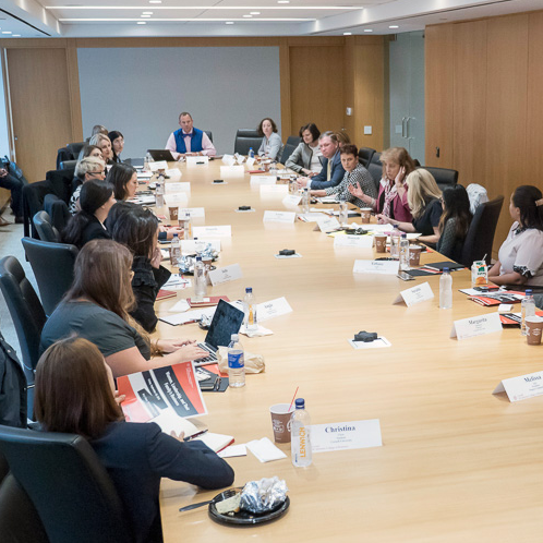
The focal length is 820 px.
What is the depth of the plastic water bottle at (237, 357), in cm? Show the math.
Endpoints: (235, 333), (237, 387)
True size: about 21.2 cm
Size in the image = sqrt((237 - 235)^2 + (387 - 333)^2) = 54 px
Depth = focal length * true size / size in the image = 820 * 21.2 / 54 = 321.9 cm
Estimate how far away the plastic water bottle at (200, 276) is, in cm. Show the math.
Endpoints: (199, 256), (200, 301)
True size: about 25.2 cm
Size in the image = sqrt((200 - 199)^2 + (301 - 256)^2) = 45 px
Depth = focal length * true size / size in the image = 820 * 25.2 / 45 = 459.2 cm
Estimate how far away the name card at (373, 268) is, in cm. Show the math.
Endpoints: (353, 266), (399, 267)
True size: about 28.9 cm
Size in the image = sqrt((399 - 353)^2 + (267 - 266)^2) = 46 px
Depth = focal length * true size / size in the image = 820 * 28.9 / 46 = 515.2 cm
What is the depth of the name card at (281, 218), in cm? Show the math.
Endpoints: (263, 216), (295, 217)
True size: about 28.0 cm
Size in the image = sqrt((295 - 263)^2 + (217 - 216)^2) = 32 px
Depth = focal length * true size / size in the image = 820 * 28.0 / 32 = 717.5 cm
